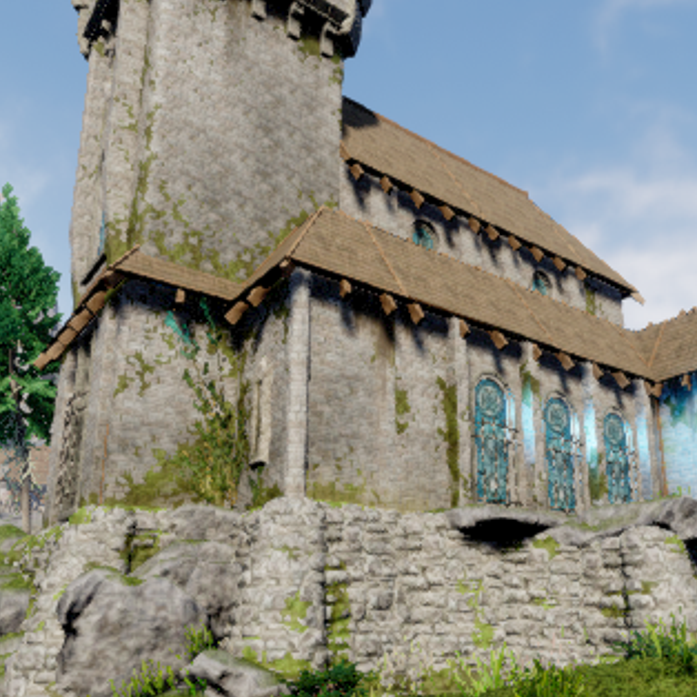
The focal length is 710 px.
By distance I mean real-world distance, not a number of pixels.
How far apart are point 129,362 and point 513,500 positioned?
10.9 metres

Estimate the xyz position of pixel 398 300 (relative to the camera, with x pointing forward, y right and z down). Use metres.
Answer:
(19.58, 1.45, -1.20)

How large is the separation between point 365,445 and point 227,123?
10635 millimetres

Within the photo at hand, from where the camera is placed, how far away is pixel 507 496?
19.5m

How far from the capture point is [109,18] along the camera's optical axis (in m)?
26.3

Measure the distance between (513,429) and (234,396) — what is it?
26.1 feet

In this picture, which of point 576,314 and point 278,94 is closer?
point 278,94

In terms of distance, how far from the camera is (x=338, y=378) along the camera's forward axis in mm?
17997

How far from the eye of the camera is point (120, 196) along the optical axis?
2116 cm

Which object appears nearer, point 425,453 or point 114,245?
point 425,453

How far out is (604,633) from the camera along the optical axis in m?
14.8

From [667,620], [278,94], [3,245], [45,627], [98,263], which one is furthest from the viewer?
[3,245]

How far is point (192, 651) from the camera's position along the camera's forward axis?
547 inches

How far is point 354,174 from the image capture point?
2411 cm

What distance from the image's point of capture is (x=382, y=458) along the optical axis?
17940mm

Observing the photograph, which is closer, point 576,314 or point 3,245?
point 576,314

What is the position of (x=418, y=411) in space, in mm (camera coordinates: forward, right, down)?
(19048, 1947, 1760)

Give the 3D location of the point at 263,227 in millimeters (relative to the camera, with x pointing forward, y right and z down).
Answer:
(22000, -2281, -3349)

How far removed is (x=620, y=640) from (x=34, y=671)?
12034 millimetres

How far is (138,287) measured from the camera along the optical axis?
19334 mm

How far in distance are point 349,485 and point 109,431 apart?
5.77 m

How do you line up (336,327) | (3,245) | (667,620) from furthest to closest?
1. (3,245)
2. (336,327)
3. (667,620)

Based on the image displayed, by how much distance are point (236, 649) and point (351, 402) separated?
6.55m
